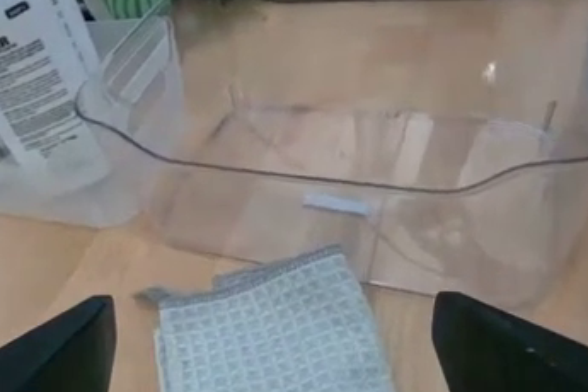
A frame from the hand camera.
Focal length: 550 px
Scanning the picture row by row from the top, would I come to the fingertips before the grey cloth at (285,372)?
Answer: yes
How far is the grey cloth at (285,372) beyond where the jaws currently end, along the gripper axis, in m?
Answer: 0.115m
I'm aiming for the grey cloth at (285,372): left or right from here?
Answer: right
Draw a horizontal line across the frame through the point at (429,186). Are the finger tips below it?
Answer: yes
